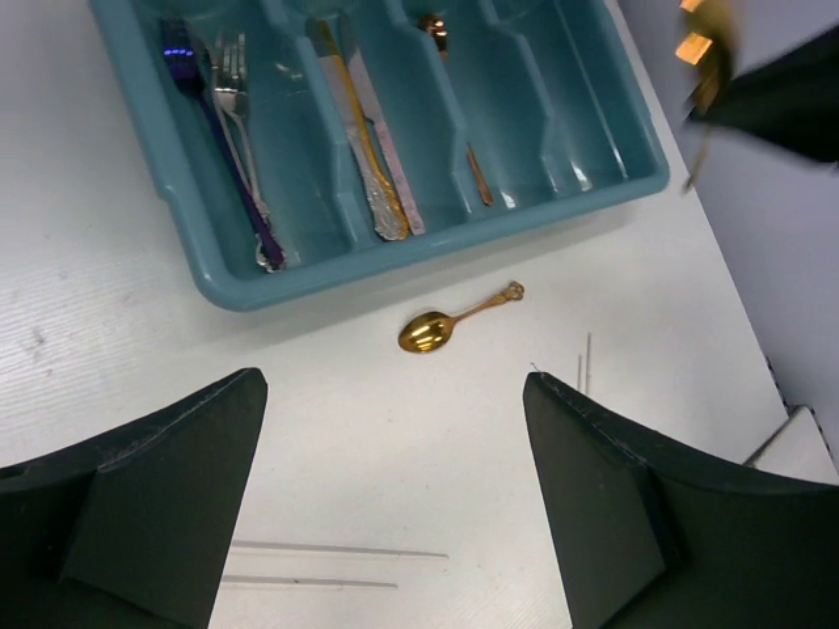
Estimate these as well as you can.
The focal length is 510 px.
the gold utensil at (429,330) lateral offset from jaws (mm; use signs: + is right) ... 18
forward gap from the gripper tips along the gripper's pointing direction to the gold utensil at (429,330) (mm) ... 214
